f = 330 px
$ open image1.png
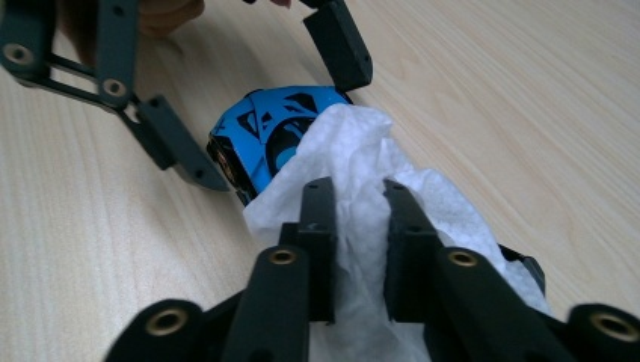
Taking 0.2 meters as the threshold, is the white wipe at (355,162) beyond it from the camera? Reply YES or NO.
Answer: NO.
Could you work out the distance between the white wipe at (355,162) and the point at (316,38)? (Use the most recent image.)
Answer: Approximately 0.102 meters.
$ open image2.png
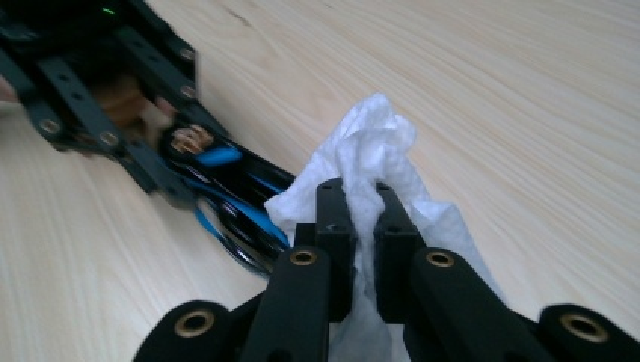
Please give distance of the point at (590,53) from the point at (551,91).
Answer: Approximately 0.066 meters.
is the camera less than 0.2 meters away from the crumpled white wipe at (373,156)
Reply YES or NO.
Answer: YES.
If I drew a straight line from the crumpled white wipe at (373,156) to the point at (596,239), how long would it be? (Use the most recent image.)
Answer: Approximately 0.163 meters.
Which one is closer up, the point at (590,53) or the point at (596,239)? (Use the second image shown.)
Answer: The point at (596,239).
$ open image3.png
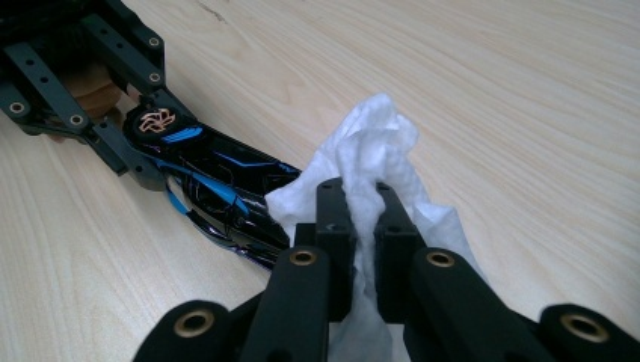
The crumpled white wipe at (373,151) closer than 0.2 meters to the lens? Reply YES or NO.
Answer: YES.
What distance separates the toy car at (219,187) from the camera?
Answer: Approximately 0.143 meters.
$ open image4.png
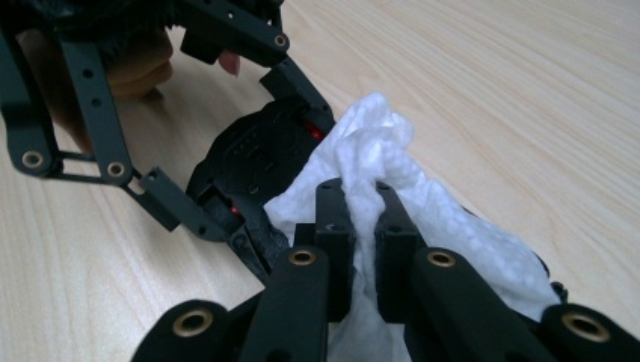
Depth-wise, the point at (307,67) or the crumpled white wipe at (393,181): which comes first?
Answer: The crumpled white wipe at (393,181).
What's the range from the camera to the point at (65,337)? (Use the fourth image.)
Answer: Approximately 0.126 meters.
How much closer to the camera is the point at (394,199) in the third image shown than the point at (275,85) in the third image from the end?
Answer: 0.181 meters.
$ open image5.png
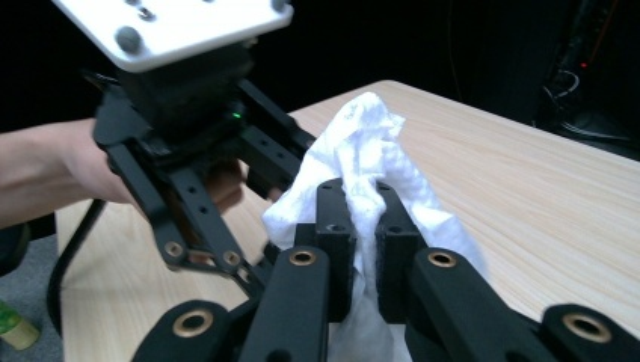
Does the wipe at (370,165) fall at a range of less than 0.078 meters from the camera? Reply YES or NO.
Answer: NO.
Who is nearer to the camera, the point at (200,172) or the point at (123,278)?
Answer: The point at (200,172).
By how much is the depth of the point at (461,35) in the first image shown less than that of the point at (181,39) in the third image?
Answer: 0.066 meters.
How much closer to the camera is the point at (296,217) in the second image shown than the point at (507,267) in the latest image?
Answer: 0.196 meters.
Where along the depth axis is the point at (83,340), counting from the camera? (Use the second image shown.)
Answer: Approximately 0.162 meters.
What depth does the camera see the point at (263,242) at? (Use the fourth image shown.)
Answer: Approximately 0.106 meters.
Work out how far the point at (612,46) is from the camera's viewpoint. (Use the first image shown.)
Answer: Approximately 0.269 meters.
